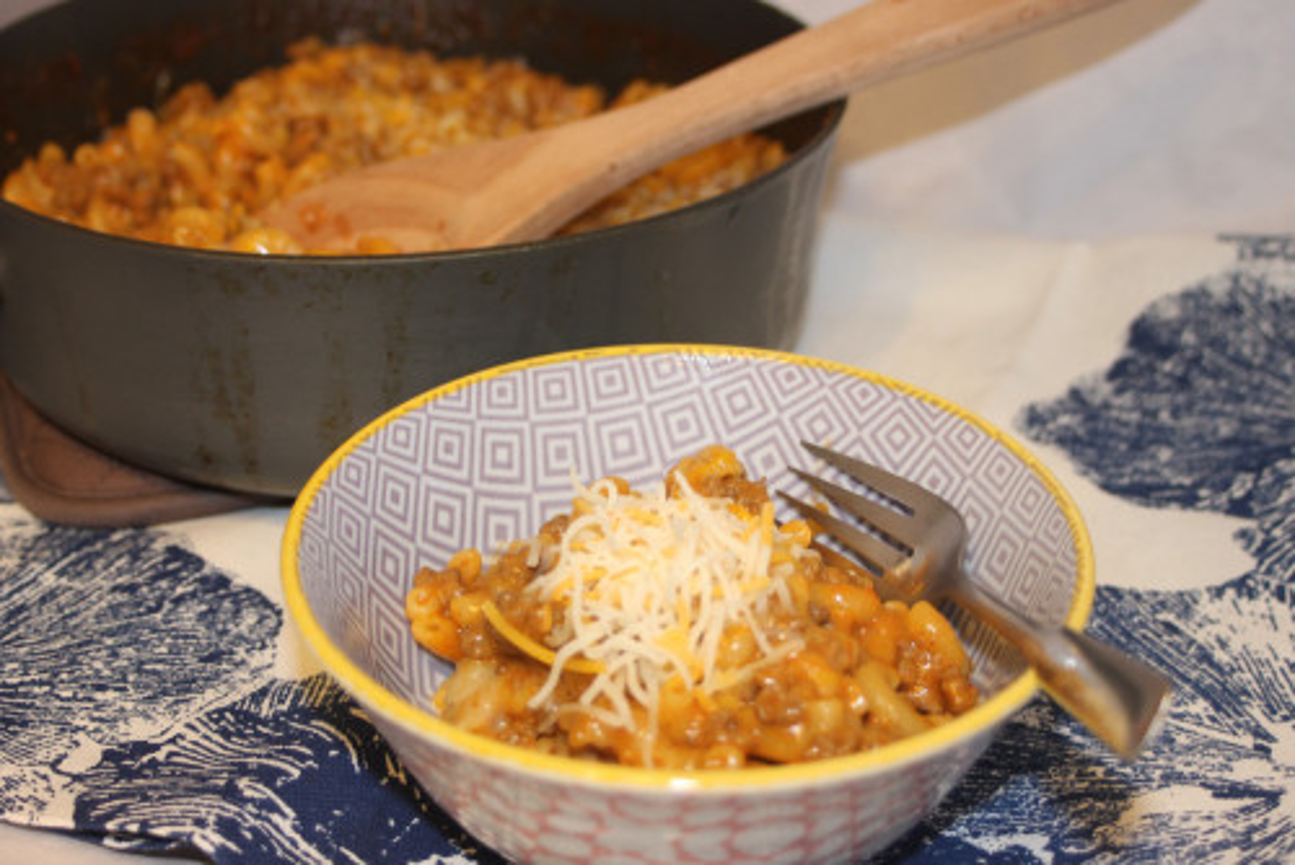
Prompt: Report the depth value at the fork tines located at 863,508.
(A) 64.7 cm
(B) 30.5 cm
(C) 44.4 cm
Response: C

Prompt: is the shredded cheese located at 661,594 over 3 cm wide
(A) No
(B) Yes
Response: B

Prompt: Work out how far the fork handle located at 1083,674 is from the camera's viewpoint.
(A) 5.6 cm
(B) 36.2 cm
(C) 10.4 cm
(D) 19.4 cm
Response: B

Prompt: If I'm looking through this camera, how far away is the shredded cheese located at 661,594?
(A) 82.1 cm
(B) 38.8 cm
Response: B

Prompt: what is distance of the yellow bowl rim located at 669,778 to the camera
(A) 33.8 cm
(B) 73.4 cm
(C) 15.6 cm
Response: A

